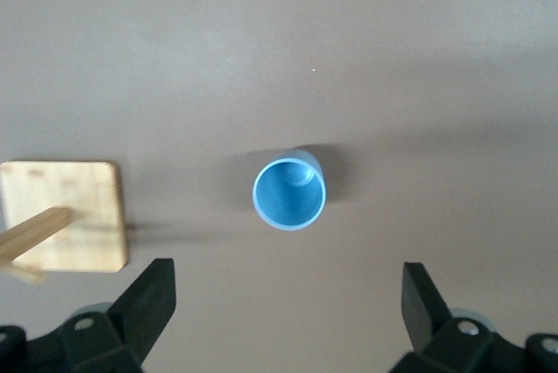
- sideways offset the cup vs gripper
(Unit: cm)
- left 2.3 cm
- Approach-axis distance from fingertips to the cup, please. (Unit: cm)
- 35.0 cm
